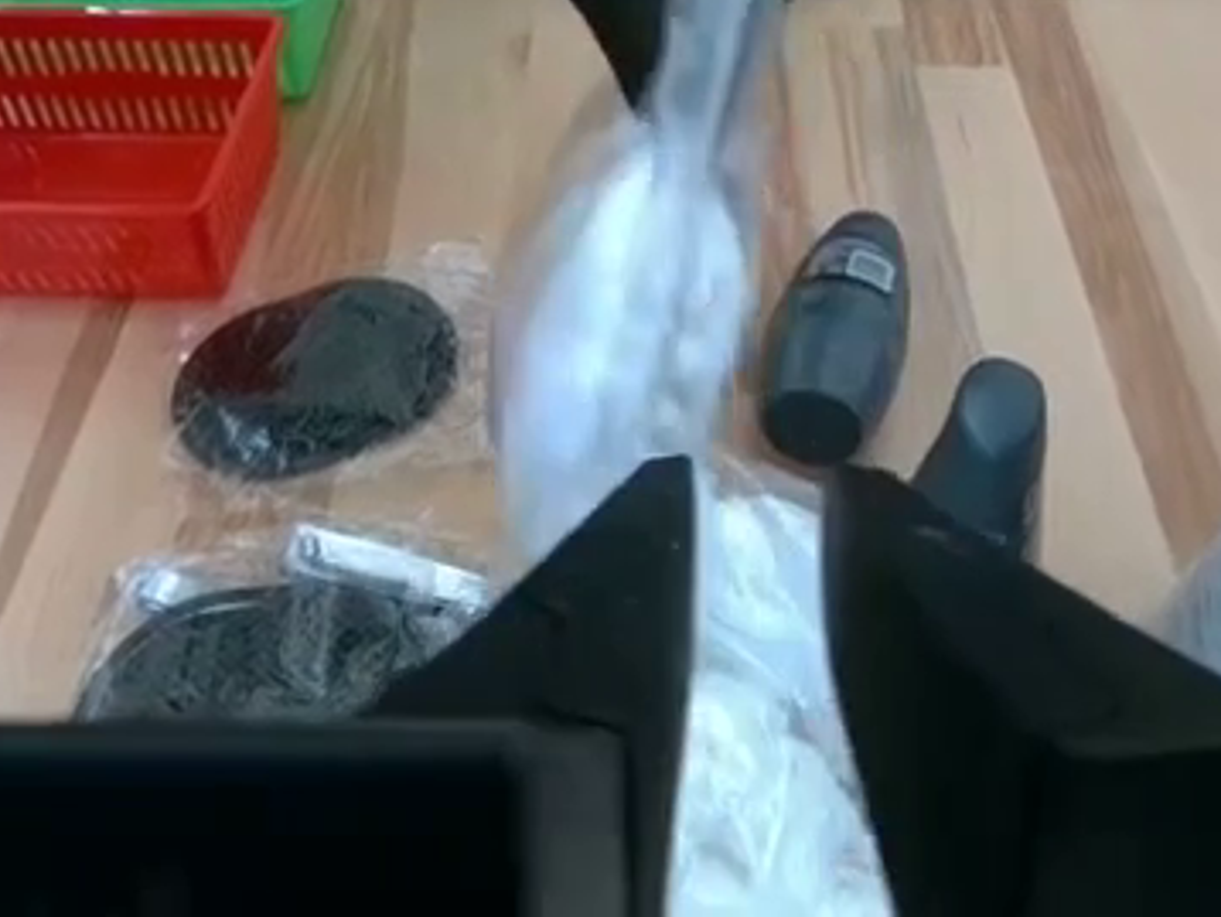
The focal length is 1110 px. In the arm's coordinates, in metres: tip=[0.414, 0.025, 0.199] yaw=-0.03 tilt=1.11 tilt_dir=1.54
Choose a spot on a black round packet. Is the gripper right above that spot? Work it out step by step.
Black round packet: at (322, 373)
Where the gripper would land: below the picture
Offset right in the picture ≈ -0.127 m
Offset up in the picture ≈ 0.182 m
Picture right, in the arm's axes = (cos(yaw), sin(yaw)) = (cos(-0.03), sin(-0.03)) = (1.000, -0.030)
Picture up, in the arm's axes = (-sin(yaw), cos(yaw)) = (0.030, 1.000)
Move = offset right · picture right + offset up · picture up = -0.127 · (1.000, -0.030) + 0.182 · (0.030, 1.000) = (-0.122, 0.186) m
Target = tip + move = (0.414, 0.025) + (-0.122, 0.186) = (0.292, 0.211) m
Distance to move = √((-0.122)² + 0.186²) = 0.222 m
Lined up (within 0.02 m)? 0.222 ≥ 0.02, so no
